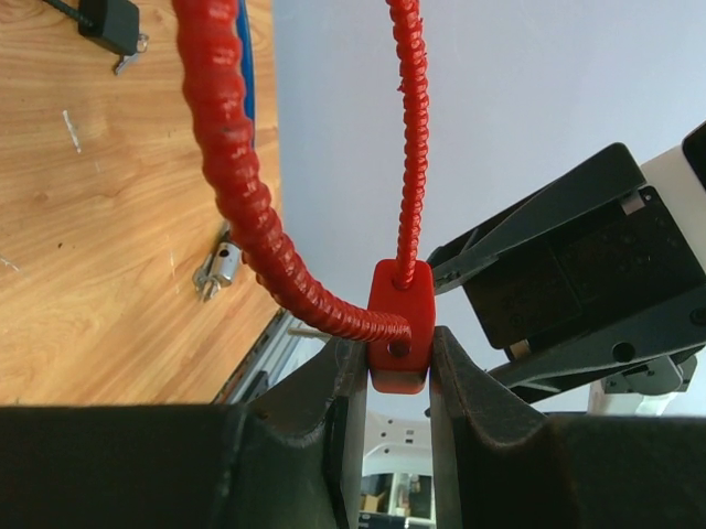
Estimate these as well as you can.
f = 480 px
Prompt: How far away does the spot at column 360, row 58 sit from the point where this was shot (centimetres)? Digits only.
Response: 69.9

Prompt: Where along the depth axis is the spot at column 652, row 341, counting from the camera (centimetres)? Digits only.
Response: 17.5

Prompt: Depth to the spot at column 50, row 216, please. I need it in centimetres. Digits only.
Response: 30.0

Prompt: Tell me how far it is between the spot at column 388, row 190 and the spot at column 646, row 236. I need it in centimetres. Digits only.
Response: 58.6

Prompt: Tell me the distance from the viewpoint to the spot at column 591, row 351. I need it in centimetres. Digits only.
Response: 17.7

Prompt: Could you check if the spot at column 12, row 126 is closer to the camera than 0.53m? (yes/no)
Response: yes

